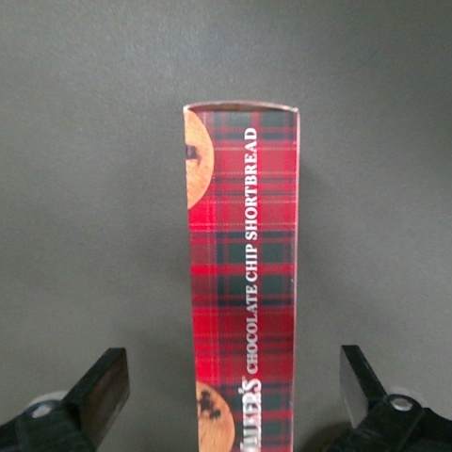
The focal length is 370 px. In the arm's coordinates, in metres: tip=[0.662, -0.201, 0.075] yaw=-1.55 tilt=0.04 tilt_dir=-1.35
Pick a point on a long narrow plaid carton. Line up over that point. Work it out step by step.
Long narrow plaid carton: pixel (241, 273)
Where the gripper would land: (230, 347)
Gap right in the picture ≈ 0.006 m
Gap up in the picture ≈ 0.040 m
Picture right, in the arm's axes = (cos(yaw), sin(yaw)) = (cos(-1.55), sin(-1.55)) = (0.021, -1.000)
Picture up, in the arm's axes = (-sin(yaw), cos(yaw)) = (1.000, 0.021)
Move = gap right · picture right + gap up · picture up = 0.006 · (0.021, -1.000) + 0.040 · (1.000, 0.021) = (0.040, -0.005) m
New position = tip + move = (0.662, -0.201) + (0.040, -0.005) = (0.702, -0.206) m
Length of the move = √(0.040² + (-0.005)²) = 0.040 m
Lined up before moving (within 0.02 m)? 0.040 ≥ 0.02, so no
